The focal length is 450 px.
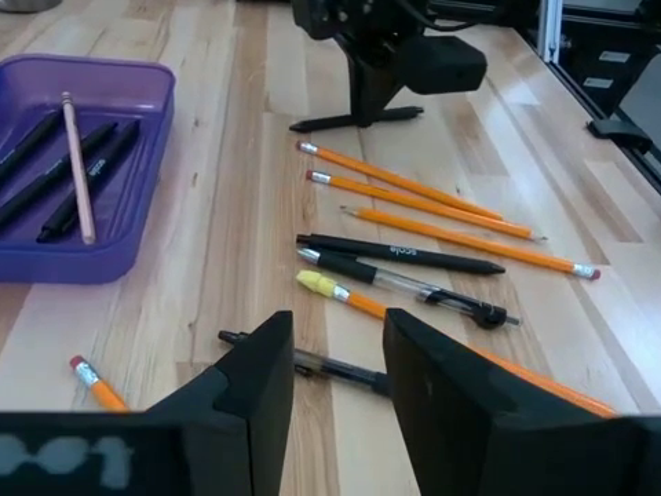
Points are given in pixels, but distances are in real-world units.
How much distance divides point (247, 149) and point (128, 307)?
0.17 metres

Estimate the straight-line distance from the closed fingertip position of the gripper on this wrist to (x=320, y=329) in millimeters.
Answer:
153

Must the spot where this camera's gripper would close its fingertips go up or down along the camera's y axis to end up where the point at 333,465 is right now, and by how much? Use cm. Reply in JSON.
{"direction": "down", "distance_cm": 8.2}

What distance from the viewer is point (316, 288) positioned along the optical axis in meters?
0.28

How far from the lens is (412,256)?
306 mm

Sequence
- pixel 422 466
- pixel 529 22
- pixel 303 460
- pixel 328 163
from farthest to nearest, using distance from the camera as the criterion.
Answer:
pixel 529 22, pixel 328 163, pixel 303 460, pixel 422 466

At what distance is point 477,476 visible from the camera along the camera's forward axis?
0.214 ft

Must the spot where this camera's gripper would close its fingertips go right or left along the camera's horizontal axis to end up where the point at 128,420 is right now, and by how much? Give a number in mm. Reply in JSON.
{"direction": "left", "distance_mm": 20}

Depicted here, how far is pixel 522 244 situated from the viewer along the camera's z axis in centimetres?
34.4

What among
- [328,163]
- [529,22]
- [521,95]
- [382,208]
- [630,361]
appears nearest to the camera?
[630,361]

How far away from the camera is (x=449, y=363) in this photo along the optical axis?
0.256 ft

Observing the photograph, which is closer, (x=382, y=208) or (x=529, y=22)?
(x=382, y=208)

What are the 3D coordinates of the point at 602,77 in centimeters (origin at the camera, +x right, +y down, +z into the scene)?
(42.9, -26.9, 72.9)

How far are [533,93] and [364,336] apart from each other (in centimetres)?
41.6

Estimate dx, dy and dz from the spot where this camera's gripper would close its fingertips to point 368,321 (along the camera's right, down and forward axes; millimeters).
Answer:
(19, 24, 161)

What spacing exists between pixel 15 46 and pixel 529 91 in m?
0.56

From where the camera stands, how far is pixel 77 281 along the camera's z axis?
24.8 cm

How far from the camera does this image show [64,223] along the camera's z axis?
0.890ft

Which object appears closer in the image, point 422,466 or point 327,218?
point 422,466

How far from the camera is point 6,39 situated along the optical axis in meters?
0.43

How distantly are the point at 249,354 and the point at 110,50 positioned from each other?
19.16 inches

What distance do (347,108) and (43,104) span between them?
0.893 ft

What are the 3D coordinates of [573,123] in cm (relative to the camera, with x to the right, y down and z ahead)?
(26.1, -13.4, 49.4)

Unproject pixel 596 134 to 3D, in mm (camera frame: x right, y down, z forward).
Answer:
(276, -118, 479)

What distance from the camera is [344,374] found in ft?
0.78

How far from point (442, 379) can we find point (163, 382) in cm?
18.6

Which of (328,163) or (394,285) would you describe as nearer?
(394,285)
